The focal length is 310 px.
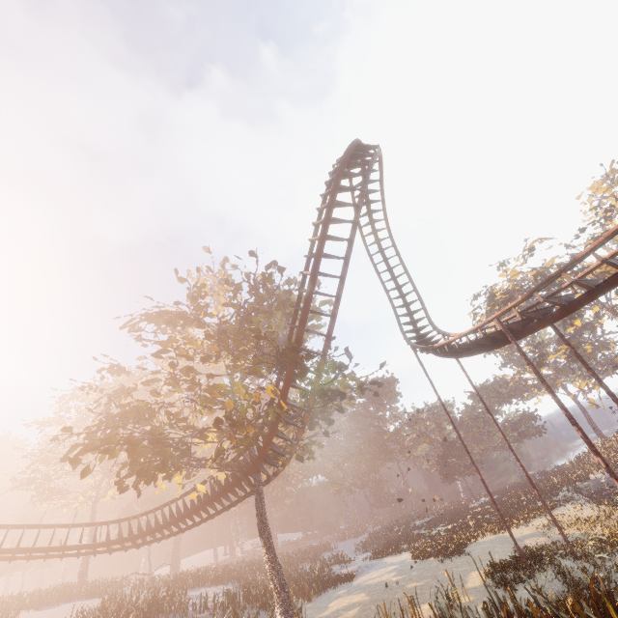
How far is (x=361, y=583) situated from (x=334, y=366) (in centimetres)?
1764

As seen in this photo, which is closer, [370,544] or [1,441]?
[370,544]

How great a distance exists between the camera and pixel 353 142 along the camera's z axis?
16.6 meters

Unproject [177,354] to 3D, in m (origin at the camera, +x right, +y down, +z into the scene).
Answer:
(-6.18, 2.15, 14.48)

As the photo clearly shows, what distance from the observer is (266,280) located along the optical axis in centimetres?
1947

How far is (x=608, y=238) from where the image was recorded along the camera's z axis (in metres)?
8.77

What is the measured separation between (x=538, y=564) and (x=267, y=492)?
5318 centimetres

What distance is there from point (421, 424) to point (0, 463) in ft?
276

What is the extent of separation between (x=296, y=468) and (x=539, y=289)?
59874 millimetres

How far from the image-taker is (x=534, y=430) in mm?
59250

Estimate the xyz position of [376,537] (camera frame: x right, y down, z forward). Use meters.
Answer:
(9.26, 31.50, 42.62)

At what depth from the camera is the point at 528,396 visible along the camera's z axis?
60.2m

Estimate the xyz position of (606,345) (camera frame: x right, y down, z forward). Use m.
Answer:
(54.53, 6.63, 56.56)

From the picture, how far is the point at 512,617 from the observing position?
9734 millimetres

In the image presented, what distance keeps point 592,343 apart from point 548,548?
57.6m

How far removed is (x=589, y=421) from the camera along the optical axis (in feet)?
186

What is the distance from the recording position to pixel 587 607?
7344 mm

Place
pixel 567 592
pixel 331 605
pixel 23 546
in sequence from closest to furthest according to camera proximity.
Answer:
pixel 567 592 → pixel 331 605 → pixel 23 546

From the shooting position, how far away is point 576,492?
29.1 meters

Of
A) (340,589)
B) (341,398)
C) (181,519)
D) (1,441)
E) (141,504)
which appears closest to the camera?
(341,398)

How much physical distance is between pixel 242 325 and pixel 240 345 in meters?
0.99

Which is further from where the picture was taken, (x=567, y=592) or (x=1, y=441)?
(x=1, y=441)

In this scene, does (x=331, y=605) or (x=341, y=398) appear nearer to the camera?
(x=341, y=398)
